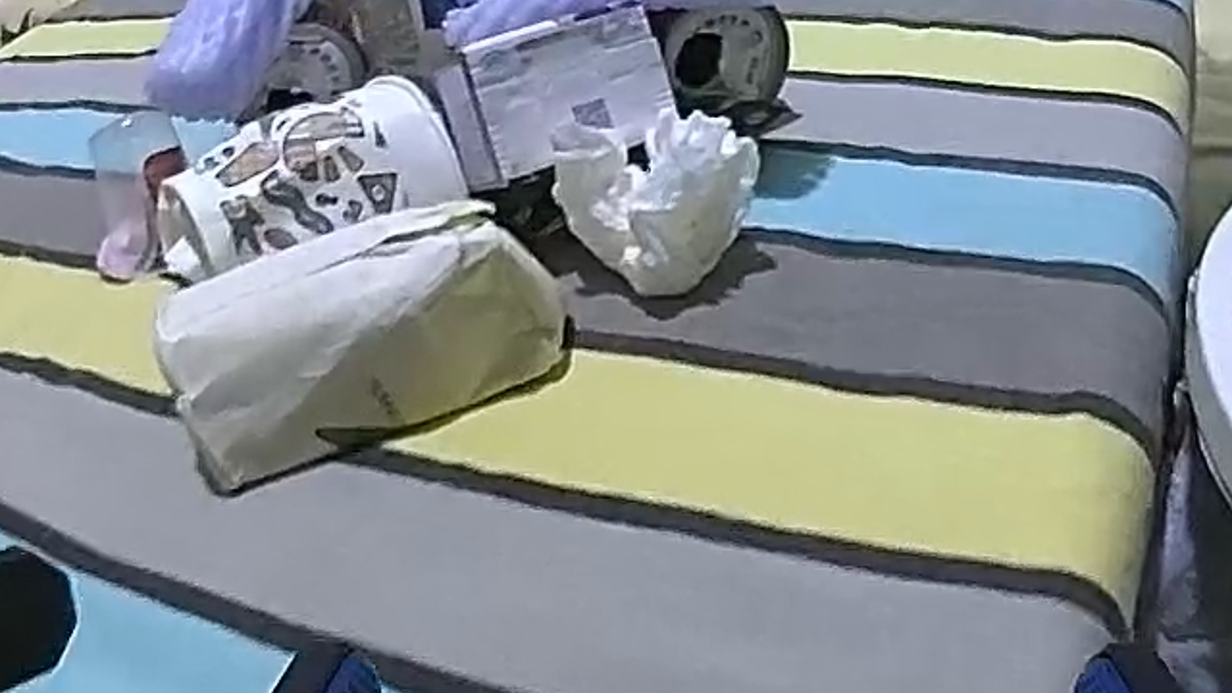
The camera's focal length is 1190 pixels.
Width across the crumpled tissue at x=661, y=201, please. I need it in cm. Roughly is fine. 4 cm
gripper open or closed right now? Open, tips far apart
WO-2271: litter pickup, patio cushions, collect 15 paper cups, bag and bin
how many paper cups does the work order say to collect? 15 paper cups
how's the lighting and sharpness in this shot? Bright, harsh light with strong shadows, and the image is soft and a bit smeared.
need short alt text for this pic A pile of paper packaging, a patterned cup and other litter on a striped fabric surface.
